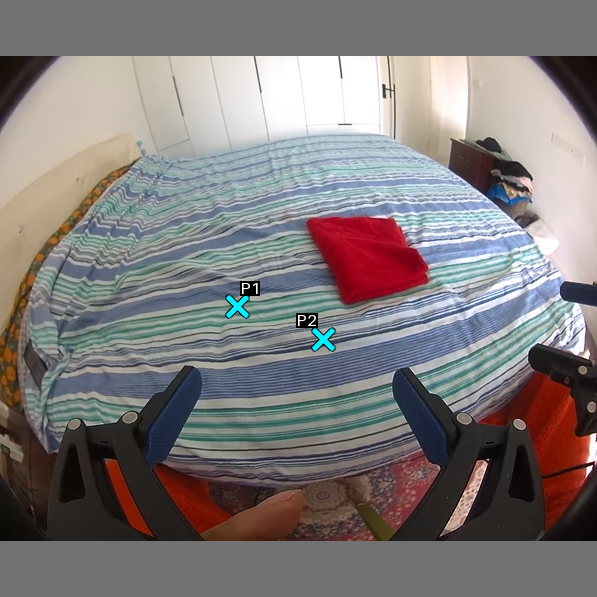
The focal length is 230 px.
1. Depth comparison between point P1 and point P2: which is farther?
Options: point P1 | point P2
point P1
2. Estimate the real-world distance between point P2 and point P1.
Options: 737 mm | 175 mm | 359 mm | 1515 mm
175 mm
